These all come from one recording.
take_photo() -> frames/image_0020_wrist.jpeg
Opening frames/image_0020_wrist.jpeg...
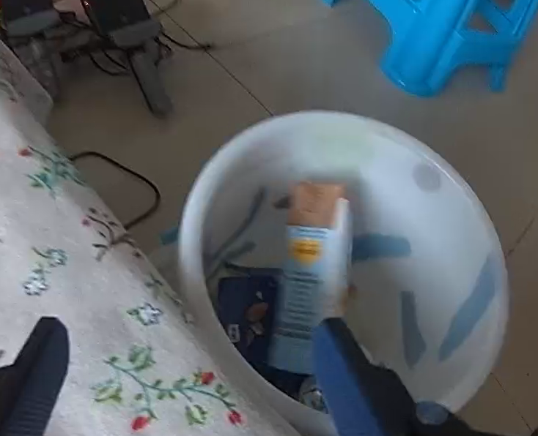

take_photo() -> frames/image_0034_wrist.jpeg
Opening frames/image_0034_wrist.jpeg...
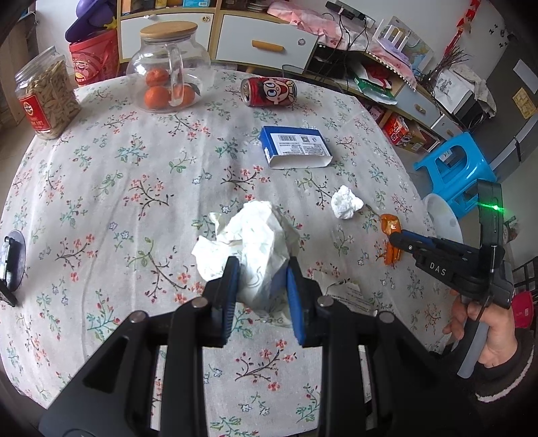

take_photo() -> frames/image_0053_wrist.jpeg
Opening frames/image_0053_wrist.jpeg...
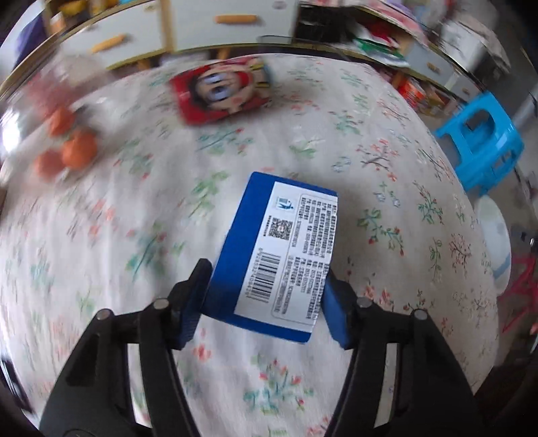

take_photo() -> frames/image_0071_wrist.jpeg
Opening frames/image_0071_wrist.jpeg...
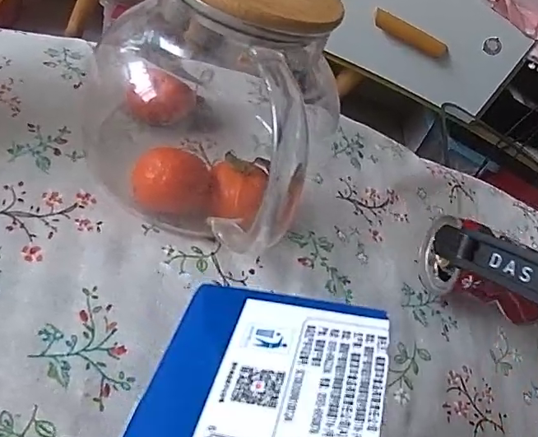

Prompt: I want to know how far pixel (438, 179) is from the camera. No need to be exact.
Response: Close to 40 cm.

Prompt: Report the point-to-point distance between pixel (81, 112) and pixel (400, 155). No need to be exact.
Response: I'd say 24 cm.

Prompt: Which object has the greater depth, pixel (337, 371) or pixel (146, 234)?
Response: Pixel (146, 234) is deeper.

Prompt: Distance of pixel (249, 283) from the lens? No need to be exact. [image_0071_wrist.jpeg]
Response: Close to 26 cm.

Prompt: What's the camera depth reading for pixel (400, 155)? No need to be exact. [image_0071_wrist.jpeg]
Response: It's roughly 40 cm from the lens.

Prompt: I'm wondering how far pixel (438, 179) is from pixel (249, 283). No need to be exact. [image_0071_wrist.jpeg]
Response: ~21 cm

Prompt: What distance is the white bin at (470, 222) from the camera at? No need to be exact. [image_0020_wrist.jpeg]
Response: Its depth is about 26 cm.

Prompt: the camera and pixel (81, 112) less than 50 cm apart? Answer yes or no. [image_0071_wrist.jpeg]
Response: yes

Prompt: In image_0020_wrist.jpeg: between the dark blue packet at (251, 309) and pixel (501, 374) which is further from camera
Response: pixel (501, 374)

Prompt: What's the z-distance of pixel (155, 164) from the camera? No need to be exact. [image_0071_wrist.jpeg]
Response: 23 cm, roughly.

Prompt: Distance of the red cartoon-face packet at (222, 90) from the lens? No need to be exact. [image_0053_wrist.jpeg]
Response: That's 15 cm.

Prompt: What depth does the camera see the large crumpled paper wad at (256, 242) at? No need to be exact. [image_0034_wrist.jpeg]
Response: Maybe 11 cm.

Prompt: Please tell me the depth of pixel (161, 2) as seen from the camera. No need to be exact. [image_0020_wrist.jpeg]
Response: About 81 cm from the camera.

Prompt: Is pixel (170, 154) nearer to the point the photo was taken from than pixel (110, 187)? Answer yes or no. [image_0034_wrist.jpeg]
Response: no

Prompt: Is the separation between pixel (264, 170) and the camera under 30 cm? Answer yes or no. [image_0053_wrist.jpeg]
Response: yes

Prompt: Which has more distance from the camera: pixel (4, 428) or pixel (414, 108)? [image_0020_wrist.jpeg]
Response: Pixel (414, 108), I'd say.

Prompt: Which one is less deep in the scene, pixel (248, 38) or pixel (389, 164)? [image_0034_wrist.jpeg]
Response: Pixel (389, 164), by the look of it.

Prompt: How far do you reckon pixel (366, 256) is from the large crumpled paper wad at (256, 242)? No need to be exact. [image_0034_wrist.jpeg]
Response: roughly 19 cm

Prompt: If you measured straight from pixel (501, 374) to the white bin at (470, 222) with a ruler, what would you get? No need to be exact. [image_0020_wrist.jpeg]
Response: My estimate is 44 cm.

